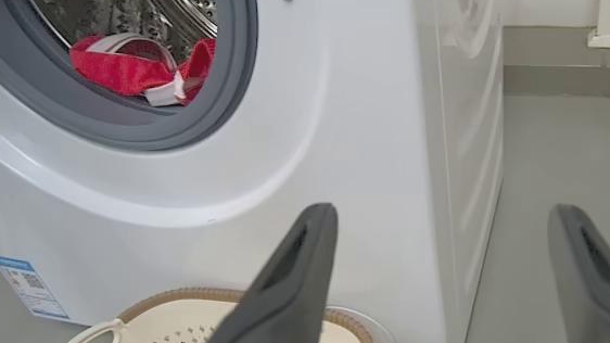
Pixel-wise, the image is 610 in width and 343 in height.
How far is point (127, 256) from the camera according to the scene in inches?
26.29

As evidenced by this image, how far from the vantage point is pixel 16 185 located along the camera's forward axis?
67.0cm

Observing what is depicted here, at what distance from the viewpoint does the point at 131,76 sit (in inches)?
24.64

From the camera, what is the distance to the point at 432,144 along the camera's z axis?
429 millimetres

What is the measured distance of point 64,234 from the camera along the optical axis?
69.4cm

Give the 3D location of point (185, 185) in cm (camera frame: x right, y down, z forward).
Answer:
(-11.9, 1.4, 58.4)

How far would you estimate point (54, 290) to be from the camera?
0.786 metres

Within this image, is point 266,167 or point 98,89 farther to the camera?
point 98,89

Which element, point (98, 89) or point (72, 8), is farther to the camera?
point (72, 8)

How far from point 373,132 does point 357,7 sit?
10.1 cm

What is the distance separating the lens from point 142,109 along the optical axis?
0.634m

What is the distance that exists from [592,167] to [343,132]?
0.674m

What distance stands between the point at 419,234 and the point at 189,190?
0.815 feet

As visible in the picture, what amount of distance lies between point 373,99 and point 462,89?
0.511 ft

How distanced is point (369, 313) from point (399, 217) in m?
0.142

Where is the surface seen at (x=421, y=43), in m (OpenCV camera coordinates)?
(0.083, -0.093, 0.380)

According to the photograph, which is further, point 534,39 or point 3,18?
point 534,39

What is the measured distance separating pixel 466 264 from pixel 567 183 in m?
0.384

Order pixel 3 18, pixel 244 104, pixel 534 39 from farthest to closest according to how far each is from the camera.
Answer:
pixel 534 39 → pixel 3 18 → pixel 244 104

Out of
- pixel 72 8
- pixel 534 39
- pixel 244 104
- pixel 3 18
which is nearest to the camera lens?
pixel 244 104

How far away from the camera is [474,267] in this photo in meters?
0.690

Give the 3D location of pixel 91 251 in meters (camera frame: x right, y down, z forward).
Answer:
(-0.245, 0.094, 0.692)

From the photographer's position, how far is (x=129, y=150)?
0.596 meters
